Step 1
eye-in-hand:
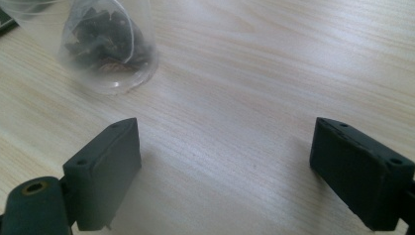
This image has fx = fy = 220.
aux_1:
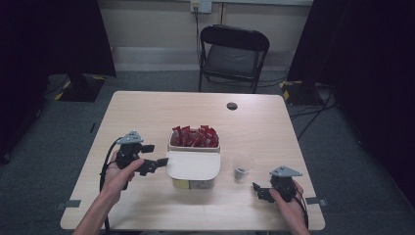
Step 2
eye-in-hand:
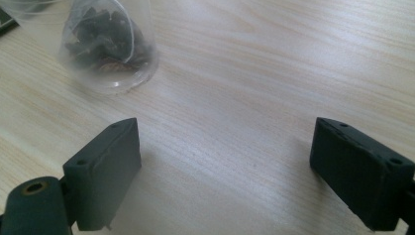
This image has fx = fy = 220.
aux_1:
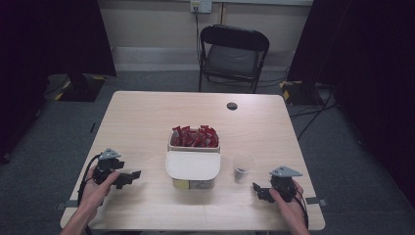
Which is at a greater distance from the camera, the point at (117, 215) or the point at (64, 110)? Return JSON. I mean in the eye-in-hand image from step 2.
{"value": "point at (64, 110)"}
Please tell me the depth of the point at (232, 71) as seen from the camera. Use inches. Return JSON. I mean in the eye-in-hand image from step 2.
{"value_in": 5.3}
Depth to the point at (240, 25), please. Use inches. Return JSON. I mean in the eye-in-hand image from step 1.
{"value_in": 6.0}
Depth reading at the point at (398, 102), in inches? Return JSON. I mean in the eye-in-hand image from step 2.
{"value_in": 4.9}
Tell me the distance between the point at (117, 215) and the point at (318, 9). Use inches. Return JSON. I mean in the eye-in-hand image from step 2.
{"value_in": 7.3}
